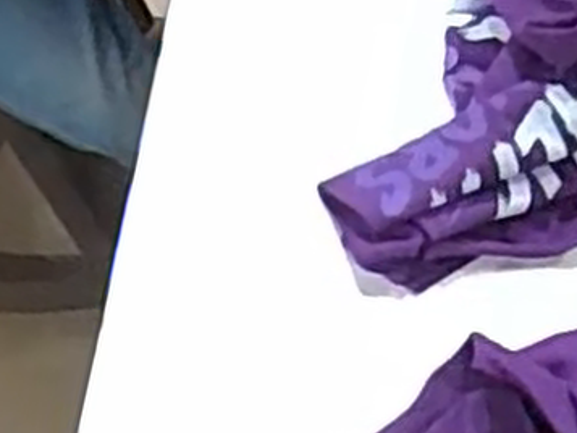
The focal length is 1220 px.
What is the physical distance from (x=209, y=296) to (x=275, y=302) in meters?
0.072

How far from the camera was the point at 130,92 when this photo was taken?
3.883ft

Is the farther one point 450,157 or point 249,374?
point 249,374

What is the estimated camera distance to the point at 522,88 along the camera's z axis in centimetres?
69.1

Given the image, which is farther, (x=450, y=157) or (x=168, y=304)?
(x=168, y=304)

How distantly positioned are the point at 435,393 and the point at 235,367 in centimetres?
71.0

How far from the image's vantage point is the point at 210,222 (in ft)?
4.093

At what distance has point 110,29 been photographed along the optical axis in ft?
3.827

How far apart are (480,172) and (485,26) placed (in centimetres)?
12.1

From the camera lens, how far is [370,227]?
0.681 meters

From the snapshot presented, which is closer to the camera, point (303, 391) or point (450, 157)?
point (450, 157)

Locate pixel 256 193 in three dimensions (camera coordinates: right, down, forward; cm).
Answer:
(-3.3, -2.3, 121.9)

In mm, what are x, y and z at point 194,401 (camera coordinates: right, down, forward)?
(-101, 197, 1304)

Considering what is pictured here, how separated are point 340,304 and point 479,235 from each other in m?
0.563

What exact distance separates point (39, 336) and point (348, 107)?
0.605m

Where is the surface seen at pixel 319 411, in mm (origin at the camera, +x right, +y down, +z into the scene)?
(30, 200, 1268)

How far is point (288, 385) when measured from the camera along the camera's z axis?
50.13 inches

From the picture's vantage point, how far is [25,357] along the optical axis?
5.163 ft

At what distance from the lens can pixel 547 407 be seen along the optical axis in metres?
0.550

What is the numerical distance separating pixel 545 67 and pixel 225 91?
55.1 centimetres

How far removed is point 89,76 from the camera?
1.170 m
